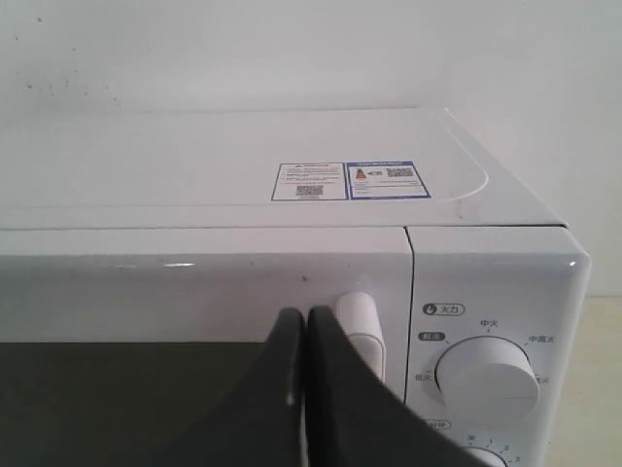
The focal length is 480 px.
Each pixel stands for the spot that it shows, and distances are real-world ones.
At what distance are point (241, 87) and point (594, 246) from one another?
467 mm

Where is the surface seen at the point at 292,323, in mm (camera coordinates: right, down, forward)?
(-4, 24, 104)

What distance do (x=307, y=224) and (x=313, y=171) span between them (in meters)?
0.08

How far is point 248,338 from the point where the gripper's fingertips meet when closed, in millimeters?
125

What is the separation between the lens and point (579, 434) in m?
0.44

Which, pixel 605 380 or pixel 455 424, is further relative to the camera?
pixel 605 380

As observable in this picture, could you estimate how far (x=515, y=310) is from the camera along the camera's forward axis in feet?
0.75

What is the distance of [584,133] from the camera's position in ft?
1.74

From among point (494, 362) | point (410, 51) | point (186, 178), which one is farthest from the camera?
point (410, 51)

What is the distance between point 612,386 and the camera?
1.621ft

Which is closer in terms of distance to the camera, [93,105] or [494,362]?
[494,362]

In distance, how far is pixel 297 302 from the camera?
23.0cm

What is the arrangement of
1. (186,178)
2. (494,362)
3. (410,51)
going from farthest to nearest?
(410,51), (186,178), (494,362)

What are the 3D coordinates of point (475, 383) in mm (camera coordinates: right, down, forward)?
(80, 83, 233)

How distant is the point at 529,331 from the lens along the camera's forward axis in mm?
234

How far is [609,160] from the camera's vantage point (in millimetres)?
545

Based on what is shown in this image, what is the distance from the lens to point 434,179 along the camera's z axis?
0.30 meters

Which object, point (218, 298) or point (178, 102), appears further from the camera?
point (178, 102)

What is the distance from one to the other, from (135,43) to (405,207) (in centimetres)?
36.8

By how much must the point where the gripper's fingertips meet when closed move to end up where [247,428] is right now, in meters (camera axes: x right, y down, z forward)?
(-0.008, -0.002, -0.053)

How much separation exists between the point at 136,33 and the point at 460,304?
42.5 centimetres

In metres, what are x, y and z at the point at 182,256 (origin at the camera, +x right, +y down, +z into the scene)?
(-0.060, 0.021, 0.227)

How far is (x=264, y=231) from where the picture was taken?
0.24m

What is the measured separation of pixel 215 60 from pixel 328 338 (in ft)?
1.49

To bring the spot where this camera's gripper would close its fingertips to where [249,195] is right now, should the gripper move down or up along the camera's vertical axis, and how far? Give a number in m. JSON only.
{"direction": "up", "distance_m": 0.042}

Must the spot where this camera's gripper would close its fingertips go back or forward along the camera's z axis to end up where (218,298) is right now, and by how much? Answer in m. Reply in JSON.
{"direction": "forward", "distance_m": 0.109}

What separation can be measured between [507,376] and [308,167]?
18.0 cm
